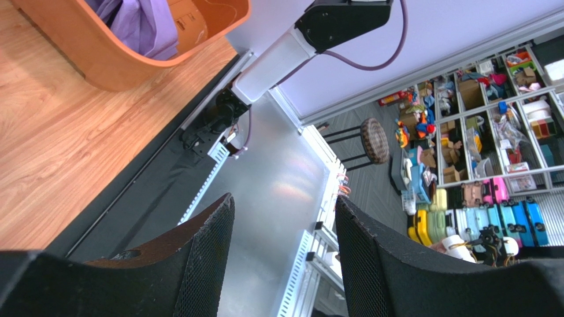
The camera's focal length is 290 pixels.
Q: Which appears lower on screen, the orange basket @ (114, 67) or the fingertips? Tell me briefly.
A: In the image, the fingertips appear lower than the orange basket @ (114, 67).
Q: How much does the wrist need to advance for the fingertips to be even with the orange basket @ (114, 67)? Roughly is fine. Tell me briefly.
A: 31 centimetres forward.
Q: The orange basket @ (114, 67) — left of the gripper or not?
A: yep
